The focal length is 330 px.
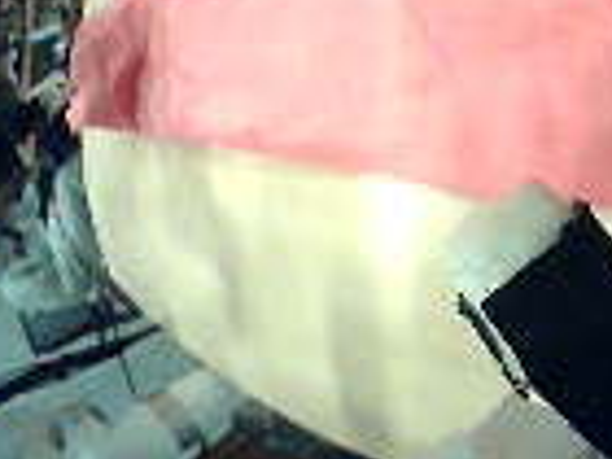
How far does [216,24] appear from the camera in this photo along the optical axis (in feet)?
0.841

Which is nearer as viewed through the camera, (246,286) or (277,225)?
(277,225)

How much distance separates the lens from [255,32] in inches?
9.16

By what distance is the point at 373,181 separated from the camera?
233mm

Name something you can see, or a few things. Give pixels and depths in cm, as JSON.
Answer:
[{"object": "garment", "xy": [386, 28], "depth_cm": 16.9}]

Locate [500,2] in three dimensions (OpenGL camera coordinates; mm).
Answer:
(100, 118, -124)

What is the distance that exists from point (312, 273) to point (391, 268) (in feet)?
0.265

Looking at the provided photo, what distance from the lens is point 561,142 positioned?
13.3cm

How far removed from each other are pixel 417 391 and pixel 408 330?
71 mm

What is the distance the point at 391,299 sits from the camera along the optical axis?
0.262 meters

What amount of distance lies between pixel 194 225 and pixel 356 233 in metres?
0.235

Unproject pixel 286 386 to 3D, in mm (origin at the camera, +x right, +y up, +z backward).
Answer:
(-32, -193, -420)

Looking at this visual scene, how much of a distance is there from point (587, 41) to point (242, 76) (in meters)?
0.238

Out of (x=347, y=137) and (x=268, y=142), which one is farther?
(x=268, y=142)

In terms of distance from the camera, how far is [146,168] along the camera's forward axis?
470mm

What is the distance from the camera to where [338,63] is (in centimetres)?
19.8

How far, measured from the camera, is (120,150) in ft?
1.729

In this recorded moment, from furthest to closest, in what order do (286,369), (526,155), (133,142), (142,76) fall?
(133,142) → (286,369) → (142,76) → (526,155)
